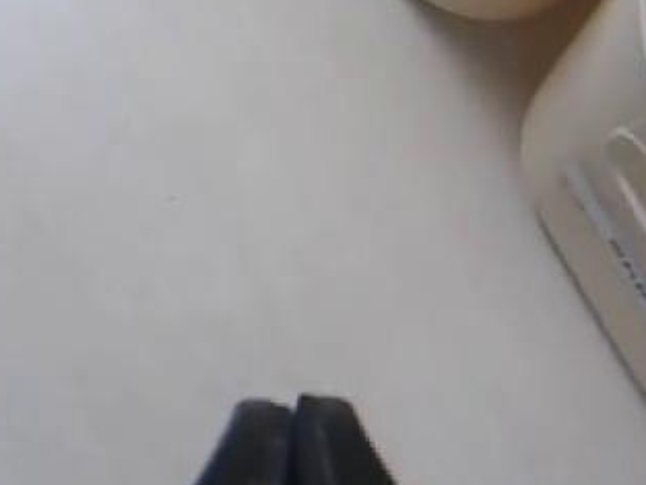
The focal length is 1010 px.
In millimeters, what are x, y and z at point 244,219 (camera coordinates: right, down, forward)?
(-29, -8, 374)

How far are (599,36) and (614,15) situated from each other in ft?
0.042

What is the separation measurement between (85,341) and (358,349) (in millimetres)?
98

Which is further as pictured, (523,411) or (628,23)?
(523,411)

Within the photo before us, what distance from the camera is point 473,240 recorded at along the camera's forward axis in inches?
15.05

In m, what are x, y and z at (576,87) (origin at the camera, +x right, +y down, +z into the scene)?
(0.075, -0.046, 0.301)

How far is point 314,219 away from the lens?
377 mm

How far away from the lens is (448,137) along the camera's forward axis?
15.28 inches

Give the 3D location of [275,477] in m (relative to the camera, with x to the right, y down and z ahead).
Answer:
(-0.004, 0.022, 0.097)

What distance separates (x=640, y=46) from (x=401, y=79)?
150mm

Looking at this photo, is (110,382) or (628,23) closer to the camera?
(628,23)

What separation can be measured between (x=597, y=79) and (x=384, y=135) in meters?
0.117

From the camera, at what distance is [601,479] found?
0.372 metres

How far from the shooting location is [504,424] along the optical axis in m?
0.372

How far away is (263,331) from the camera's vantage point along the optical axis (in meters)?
0.368

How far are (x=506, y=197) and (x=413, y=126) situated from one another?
0.044m

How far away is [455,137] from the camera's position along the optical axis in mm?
388

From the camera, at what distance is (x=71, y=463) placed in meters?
0.354

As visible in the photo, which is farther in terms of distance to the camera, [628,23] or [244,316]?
[244,316]

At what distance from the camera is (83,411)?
1.173 ft
